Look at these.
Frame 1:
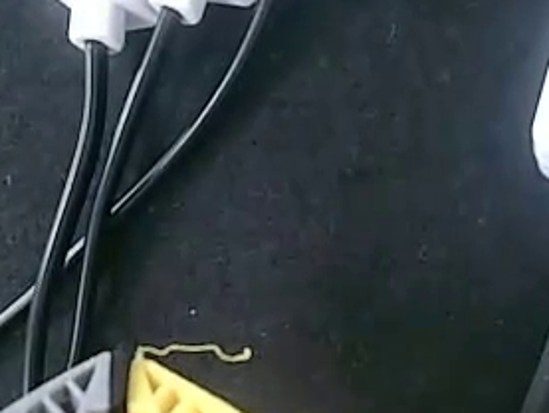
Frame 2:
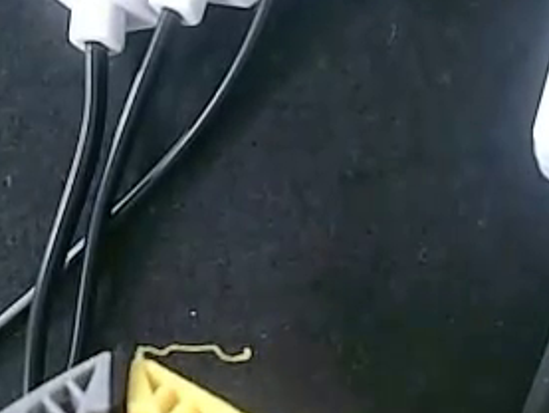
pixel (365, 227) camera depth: 6.5 in.
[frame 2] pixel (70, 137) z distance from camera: 7.4 in.
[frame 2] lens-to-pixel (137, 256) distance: 6.9 in.
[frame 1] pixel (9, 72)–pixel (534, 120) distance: 4.3 in.
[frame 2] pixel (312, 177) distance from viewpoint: 6.7 in.
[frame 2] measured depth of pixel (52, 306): 6.8 in.
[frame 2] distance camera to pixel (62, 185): 7.3 in.
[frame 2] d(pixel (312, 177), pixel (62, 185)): 2.1 in.
